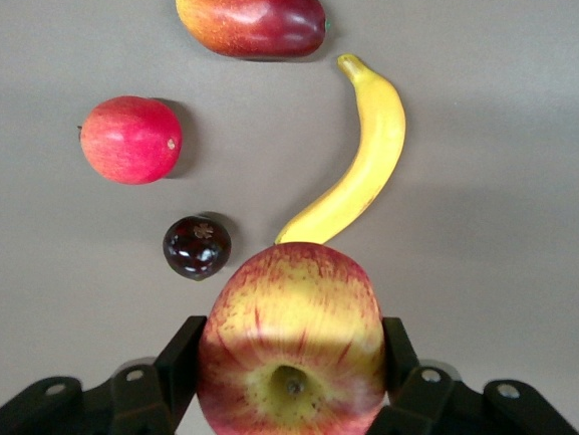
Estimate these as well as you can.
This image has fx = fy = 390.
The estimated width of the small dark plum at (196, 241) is 2.3 in.
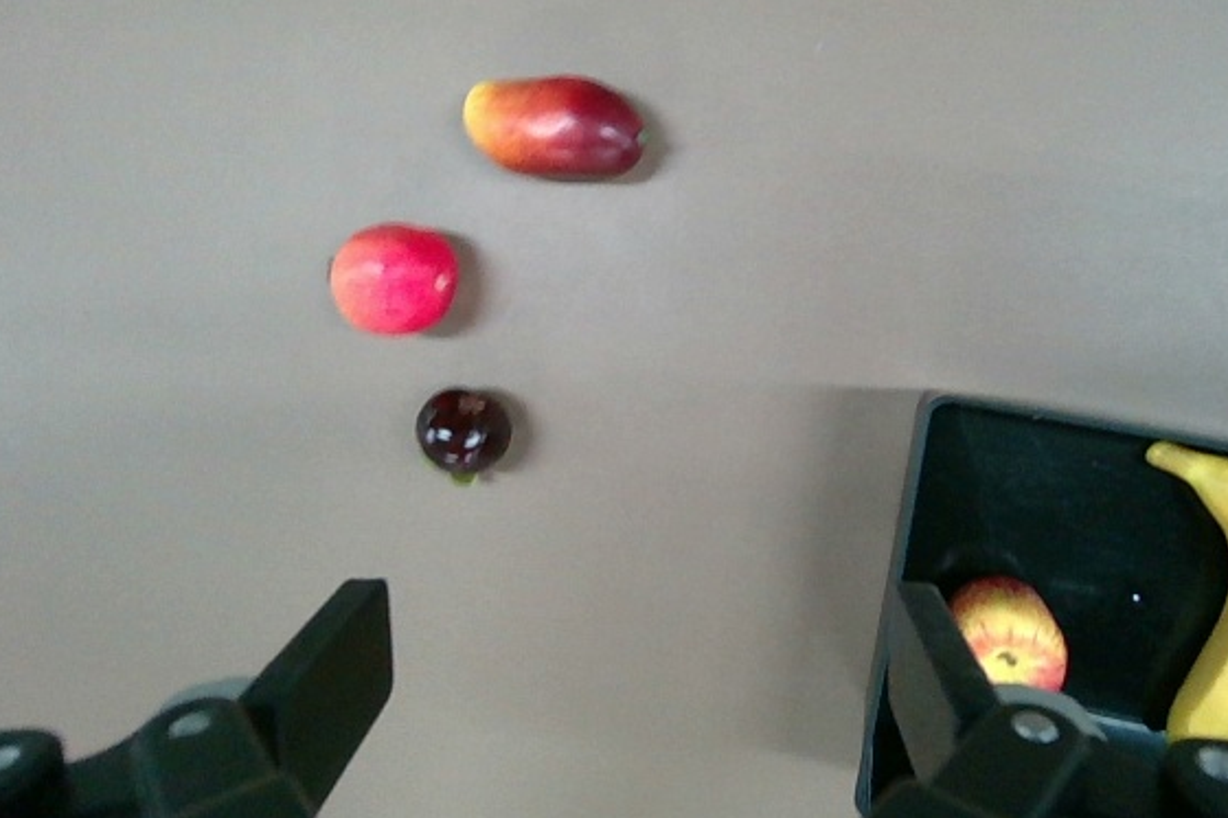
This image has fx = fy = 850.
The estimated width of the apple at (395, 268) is 3.1 in.
